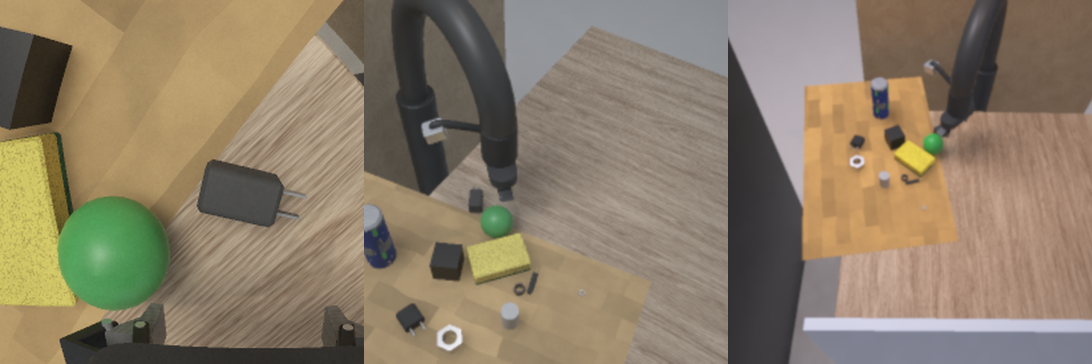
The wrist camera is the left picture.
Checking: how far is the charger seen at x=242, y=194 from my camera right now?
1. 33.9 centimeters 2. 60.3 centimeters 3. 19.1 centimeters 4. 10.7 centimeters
3
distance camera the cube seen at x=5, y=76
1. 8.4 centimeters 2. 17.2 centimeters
2
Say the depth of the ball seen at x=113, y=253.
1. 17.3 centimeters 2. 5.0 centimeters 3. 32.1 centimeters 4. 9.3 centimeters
1
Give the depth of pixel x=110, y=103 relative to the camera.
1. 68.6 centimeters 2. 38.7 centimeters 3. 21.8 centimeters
3
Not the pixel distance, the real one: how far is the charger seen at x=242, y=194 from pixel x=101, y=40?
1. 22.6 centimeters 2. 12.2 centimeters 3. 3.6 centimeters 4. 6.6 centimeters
2
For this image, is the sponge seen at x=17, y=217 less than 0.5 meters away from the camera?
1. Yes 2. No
1
